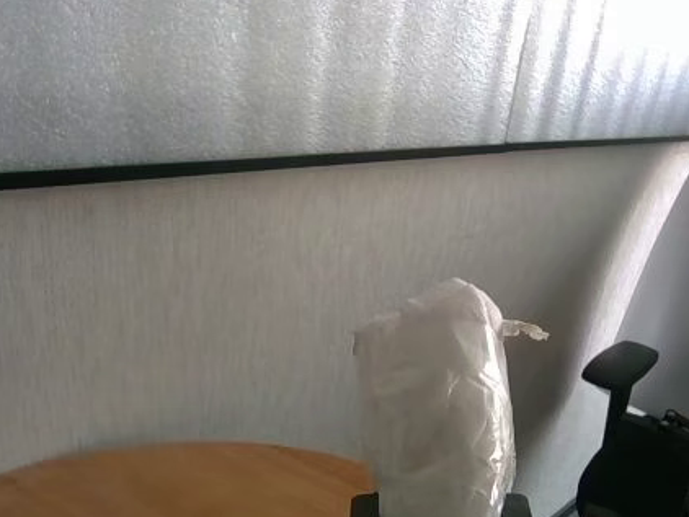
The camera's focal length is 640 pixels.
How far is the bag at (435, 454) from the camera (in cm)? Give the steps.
Physical size ≈ 4.1 cm
Edges: (364, 454), (515, 454)
Apparent size = 515 − 364 = 151 px
Depth = focal length × physical size / apparent size = 640 × 4.1 / 151 = 17.4 cm
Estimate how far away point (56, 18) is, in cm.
39.9
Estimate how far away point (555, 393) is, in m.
1.348
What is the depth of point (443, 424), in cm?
16.7
